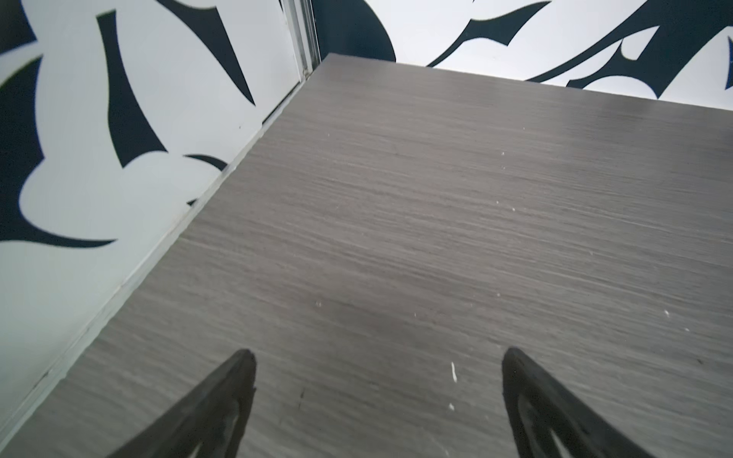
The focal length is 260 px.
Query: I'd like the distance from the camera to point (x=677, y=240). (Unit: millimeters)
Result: 218
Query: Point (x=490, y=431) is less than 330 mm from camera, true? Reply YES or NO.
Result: YES
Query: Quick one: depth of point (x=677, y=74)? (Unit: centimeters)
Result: 34.8
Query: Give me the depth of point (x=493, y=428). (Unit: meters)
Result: 0.149
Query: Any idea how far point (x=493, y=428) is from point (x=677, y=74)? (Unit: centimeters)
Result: 49.6
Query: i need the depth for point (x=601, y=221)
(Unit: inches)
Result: 9.1
